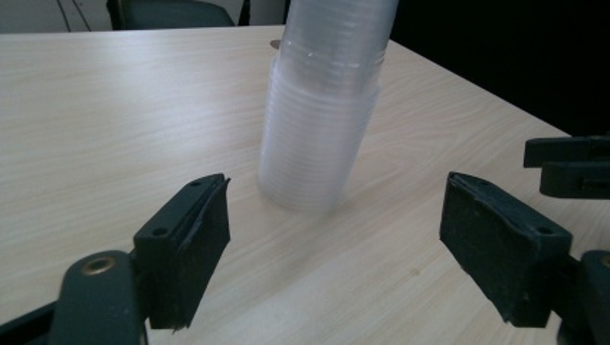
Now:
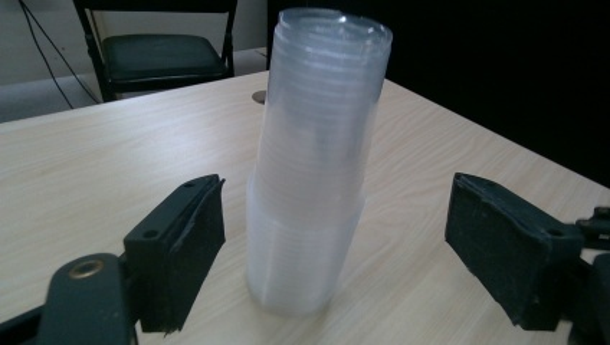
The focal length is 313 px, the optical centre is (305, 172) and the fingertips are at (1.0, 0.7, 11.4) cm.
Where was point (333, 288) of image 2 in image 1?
[339, 191]
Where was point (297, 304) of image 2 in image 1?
[305, 201]
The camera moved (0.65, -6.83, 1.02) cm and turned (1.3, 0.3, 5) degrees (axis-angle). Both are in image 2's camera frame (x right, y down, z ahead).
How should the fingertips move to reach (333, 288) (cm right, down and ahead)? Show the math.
In image 1: (339, 191)
Lens distortion: small
Without the rotation = (339, 191) rotated by (-1.3, -0.3, -5) degrees = (339, 195)
Parallax in y = 195 - 288 = -93 px
Pixels from centre = 195 - 172 = 23 px
Depth = (focal length * move down - pixels from centre * move ahead) / parallax = (313 * (-6.83) - 23 * 1.02) / (-93) = (-2137.79 - 23.46) / (-93) = -2161.25 / (-93) = 23.2 cm
Right of the camera = (x - centre x) * depth / focal length = (333 - 305) * 23.2 / 313 = 2.1 cm
Down from the camera = (y - centre y) * depth / focal length = (288 - 172) * 23.2 / 313 = 8.6 cm
From the fingertips = (right, down, depth) - fingertips = (2.1, 8.6, 23.2) - (1.0, 0.7, 11.4) = (1.1, 7.9, 11.8) cm
Between the fingers? no
